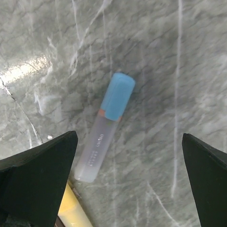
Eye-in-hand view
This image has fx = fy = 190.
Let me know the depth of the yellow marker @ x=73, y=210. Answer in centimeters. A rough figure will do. approx. 19 cm
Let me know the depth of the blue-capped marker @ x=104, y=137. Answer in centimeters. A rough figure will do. approx. 19 cm
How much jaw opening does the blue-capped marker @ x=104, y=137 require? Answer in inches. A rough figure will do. approx. 1 in
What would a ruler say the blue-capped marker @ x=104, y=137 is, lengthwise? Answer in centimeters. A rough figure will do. approx. 12 cm
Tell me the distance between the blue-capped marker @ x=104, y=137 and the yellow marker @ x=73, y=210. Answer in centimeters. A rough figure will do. approx. 9 cm
